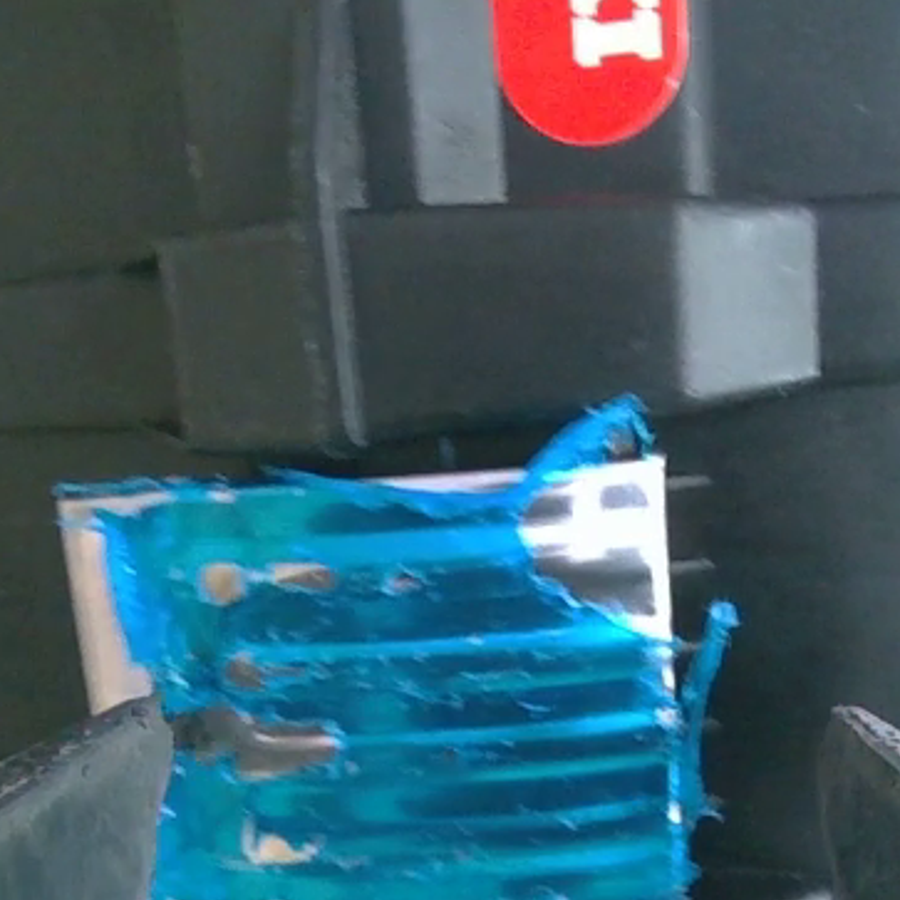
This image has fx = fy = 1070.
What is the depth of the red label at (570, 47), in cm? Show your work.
Real size ≈ 2.7 cm
Endpoints: (497, 47), (688, 47)
Size in pixels = 688 − 497 = 191 px
Distance = focal length × real size ÷ size in pixels = 1070 × 2.7 ÷ 191 = 15.1 cm
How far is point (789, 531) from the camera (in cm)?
16.5
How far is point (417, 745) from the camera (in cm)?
15.4
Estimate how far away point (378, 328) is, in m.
0.154
